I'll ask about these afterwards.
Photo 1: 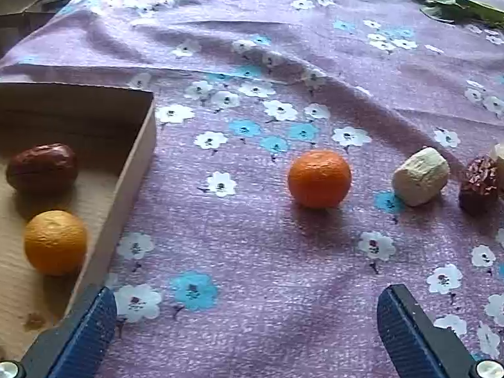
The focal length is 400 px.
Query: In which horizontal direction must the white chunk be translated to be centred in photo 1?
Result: left
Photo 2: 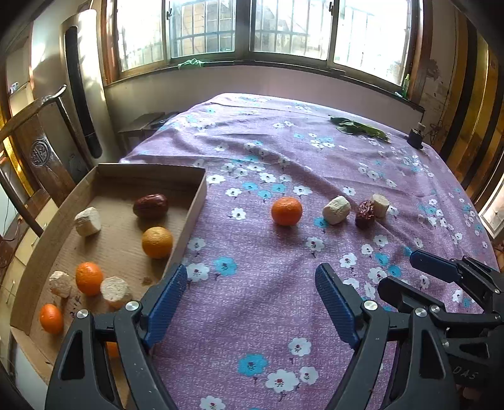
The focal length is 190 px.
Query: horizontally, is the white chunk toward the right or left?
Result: right
